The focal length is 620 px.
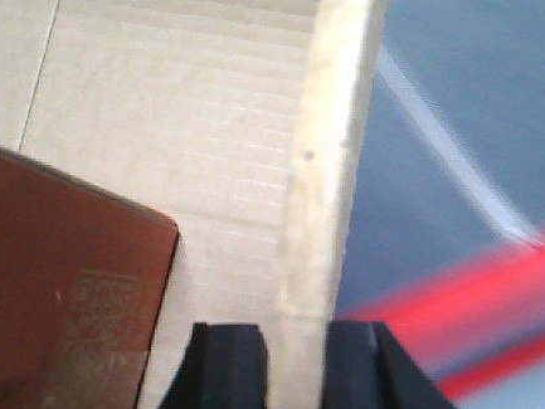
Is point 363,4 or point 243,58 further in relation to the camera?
point 243,58

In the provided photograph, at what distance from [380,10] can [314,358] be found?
67mm

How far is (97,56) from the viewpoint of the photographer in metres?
0.304

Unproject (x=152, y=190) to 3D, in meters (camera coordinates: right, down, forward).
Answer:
(-0.055, -0.006, 0.288)

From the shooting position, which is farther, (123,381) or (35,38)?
(35,38)

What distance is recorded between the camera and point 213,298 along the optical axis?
27.4cm

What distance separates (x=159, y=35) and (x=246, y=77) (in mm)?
48

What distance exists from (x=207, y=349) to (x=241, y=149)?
193 millimetres

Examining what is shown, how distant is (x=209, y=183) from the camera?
0.938ft

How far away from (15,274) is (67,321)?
0.116 ft

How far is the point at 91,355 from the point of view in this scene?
0.220 meters

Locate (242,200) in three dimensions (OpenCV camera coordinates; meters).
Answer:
(-0.014, -0.002, 0.283)

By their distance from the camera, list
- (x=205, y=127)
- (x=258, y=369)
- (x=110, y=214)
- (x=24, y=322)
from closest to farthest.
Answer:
(x=258, y=369) → (x=24, y=322) → (x=110, y=214) → (x=205, y=127)

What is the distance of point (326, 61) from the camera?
0.345 feet

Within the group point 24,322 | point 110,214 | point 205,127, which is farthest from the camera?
point 205,127

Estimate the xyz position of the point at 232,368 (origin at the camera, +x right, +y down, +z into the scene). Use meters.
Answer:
(-0.006, 0.025, 0.095)

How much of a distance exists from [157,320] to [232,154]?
0.082m

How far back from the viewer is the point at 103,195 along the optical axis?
0.212 meters

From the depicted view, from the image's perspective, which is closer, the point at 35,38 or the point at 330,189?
the point at 330,189

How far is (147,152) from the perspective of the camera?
292mm

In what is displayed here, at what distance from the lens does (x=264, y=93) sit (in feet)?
0.957

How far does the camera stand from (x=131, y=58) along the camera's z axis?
0.302m

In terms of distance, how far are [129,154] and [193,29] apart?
68 millimetres
